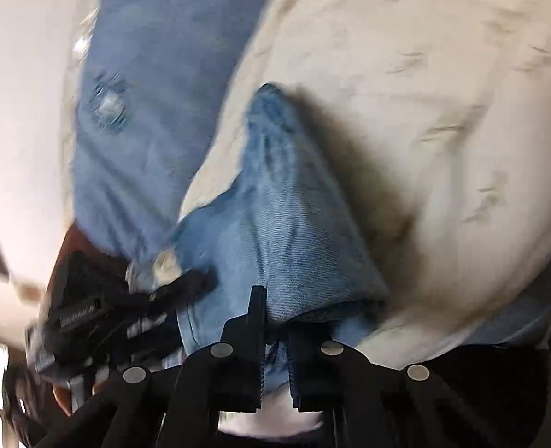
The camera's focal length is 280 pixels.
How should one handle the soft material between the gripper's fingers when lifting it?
Grip a raised fold firmly and lift it slowly so that the material does not slip or drag the bedding beneath it.
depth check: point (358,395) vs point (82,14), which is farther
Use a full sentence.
In terms of distance to the camera, between point (358,395) and point (82,14) the larger belongs to point (82,14).
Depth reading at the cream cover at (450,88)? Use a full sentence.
The distance between the lens and the cream cover at (450,88) is 9.5cm.
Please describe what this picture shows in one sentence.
The picture shows a black gripper at a fold of blue denim-like fabric that is spread over a cream patterned sheet.
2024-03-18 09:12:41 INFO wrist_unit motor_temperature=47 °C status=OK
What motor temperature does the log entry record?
47 °C
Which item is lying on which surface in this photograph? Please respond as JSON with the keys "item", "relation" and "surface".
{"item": "blue denim-like fabric", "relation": "on", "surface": "cream patterned sheet"}
